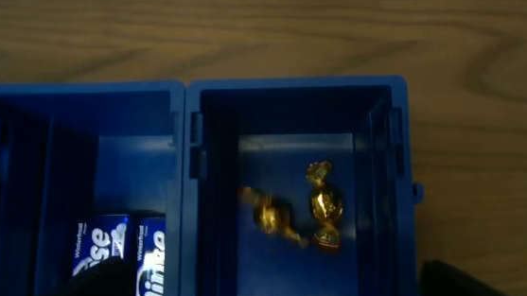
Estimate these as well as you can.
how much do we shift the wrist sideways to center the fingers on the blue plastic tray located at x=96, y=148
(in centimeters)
13 cm to the left
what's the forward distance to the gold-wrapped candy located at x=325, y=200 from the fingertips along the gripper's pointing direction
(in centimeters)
9 cm
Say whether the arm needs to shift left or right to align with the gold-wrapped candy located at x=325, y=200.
right
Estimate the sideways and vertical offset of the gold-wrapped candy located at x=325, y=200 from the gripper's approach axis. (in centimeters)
3 cm to the right; 4 cm down
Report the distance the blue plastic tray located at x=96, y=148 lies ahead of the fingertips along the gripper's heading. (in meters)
0.12 m
